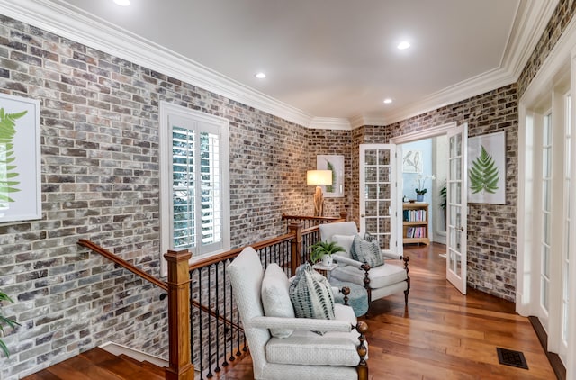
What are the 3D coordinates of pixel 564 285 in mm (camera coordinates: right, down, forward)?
(2266, 785, 2455)

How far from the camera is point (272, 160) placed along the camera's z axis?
5.23 metres

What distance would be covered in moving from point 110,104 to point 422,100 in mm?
4541

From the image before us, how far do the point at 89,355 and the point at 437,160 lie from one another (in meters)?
7.98

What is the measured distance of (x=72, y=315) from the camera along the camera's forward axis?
8.20ft

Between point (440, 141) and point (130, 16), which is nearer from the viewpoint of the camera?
point (130, 16)

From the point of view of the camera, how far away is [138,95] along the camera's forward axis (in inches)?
121

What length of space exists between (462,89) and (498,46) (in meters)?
1.20

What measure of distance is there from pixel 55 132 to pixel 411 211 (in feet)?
23.2

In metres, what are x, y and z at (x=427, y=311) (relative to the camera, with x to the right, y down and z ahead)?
(1.65, 1.44, 3.55)

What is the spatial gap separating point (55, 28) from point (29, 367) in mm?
2657

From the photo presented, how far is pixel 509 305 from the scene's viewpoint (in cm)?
362

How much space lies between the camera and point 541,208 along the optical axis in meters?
3.16

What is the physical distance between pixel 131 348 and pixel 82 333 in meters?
0.52

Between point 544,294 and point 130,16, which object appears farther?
point 544,294

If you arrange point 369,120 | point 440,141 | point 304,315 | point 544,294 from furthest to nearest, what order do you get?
point 440,141 → point 369,120 → point 544,294 → point 304,315

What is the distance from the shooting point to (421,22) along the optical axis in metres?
2.66

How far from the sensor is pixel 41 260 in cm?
234

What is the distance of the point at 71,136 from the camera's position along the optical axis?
255 centimetres

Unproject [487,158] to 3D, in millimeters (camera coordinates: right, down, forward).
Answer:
(2649, -413, 3984)

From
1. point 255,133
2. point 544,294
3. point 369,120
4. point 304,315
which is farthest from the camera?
point 369,120

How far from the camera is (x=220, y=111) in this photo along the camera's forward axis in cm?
411

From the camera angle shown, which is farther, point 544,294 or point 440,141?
point 440,141
